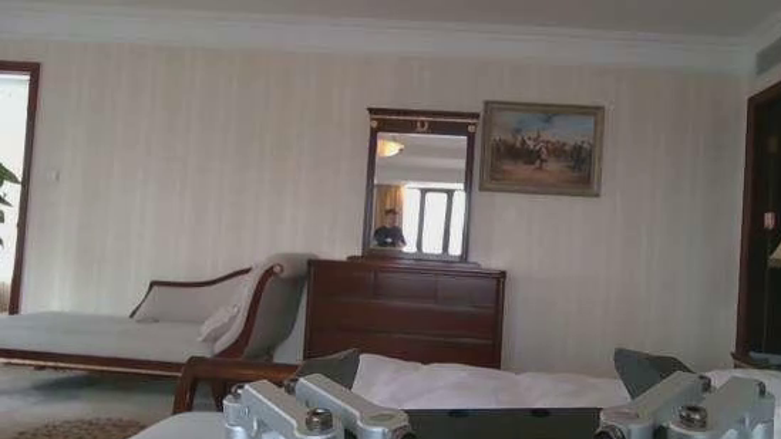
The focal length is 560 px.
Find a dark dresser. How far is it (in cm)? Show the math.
Position in the image: (413, 310)
Edge pixels: (308, 305), (502, 316)
Apparent span = √((502 − 308)² + (316 − 305)²) = 194 px
True span ≈ 111.5 cm
Depth = focal length × true span ÷ apparent span = 560 × 111.5 ÷ 194 = 321.9 cm
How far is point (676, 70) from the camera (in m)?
3.685
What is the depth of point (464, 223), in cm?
364.9
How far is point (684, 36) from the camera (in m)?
3.654
